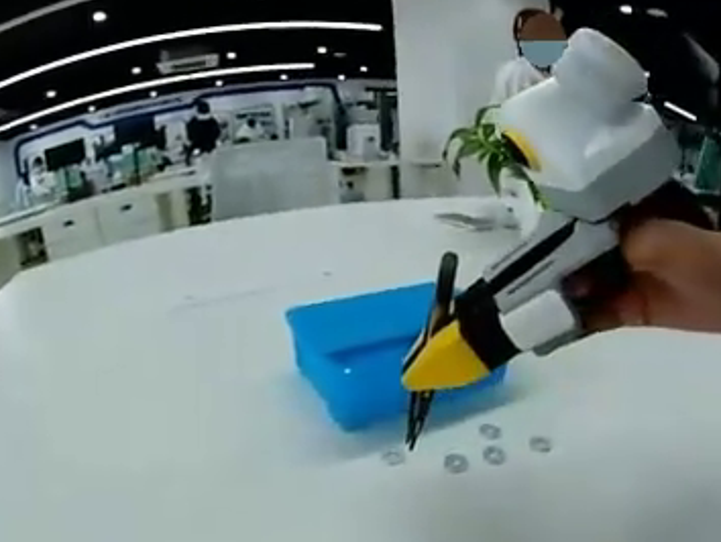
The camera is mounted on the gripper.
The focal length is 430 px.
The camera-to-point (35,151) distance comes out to 175.2 in.
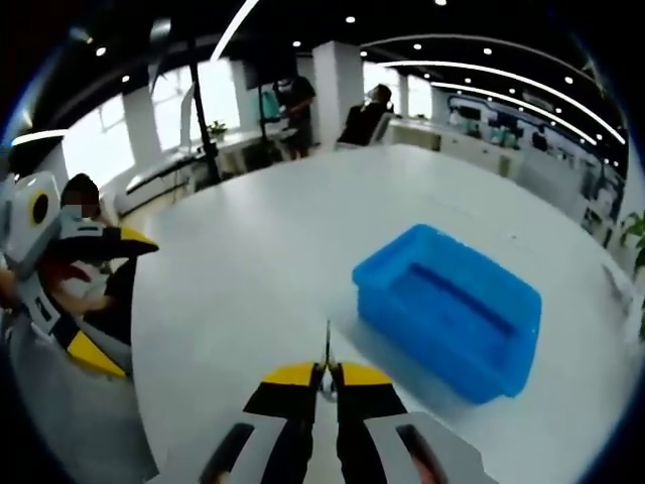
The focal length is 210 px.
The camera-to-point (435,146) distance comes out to 113.3 in.
